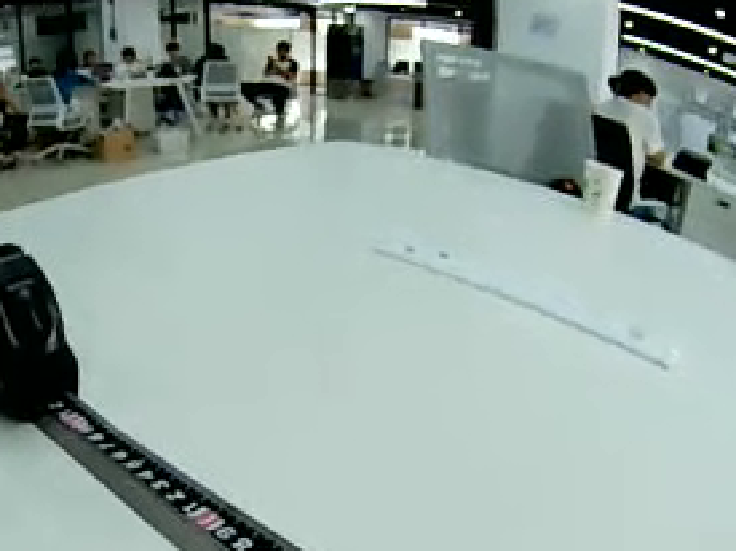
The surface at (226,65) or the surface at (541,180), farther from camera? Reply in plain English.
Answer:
The surface at (226,65) sits farther back.
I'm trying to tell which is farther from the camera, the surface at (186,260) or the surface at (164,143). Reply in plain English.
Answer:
The surface at (164,143) is more distant.
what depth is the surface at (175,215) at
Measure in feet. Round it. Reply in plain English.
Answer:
The depth is 2 feet.
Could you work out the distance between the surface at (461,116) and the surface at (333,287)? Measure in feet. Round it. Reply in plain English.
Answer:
Close to 3 feet.
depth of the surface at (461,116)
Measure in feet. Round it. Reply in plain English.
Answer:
Close to 4 feet.
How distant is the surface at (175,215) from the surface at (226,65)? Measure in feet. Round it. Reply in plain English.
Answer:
They're about 17 feet apart.
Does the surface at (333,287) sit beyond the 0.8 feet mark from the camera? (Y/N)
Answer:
Y
